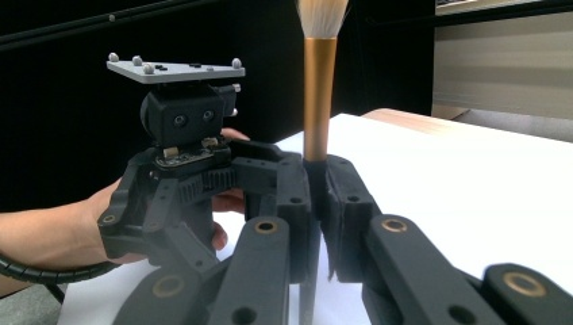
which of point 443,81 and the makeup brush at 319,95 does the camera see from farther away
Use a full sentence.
Of the pair point 443,81 and the makeup brush at 319,95, the one farther out is point 443,81.
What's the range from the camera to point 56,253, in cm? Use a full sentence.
The estimated depth of point 56,253 from the camera is 23 centimeters.
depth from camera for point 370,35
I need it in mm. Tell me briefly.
Point 370,35 has a depth from the camera of 1349 millimeters.
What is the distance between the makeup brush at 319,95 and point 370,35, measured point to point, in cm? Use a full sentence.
From the makeup brush at 319,95 to point 370,35 it is 143 centimeters.
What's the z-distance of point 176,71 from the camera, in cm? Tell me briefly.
Measured from the camera, point 176,71 is 18 centimeters away.
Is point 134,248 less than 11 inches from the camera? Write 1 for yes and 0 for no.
1
